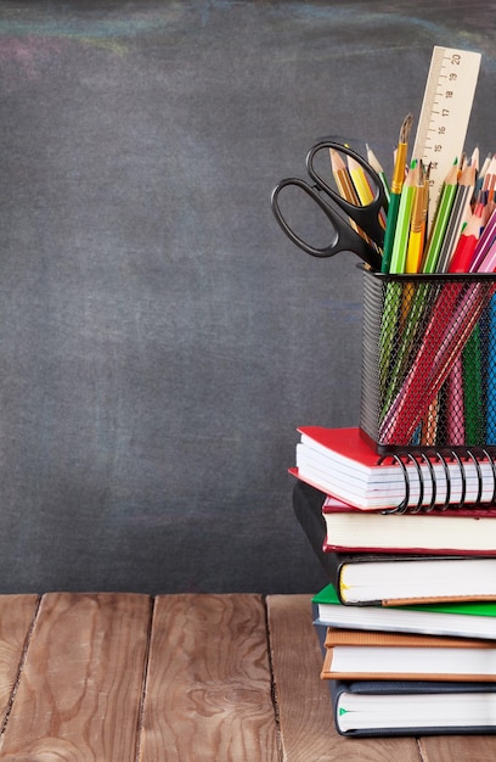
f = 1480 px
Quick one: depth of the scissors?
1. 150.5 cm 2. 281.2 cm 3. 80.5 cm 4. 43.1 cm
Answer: 3
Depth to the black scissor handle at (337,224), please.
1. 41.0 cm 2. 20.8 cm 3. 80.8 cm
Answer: 3
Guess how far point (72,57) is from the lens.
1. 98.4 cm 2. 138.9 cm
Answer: 1
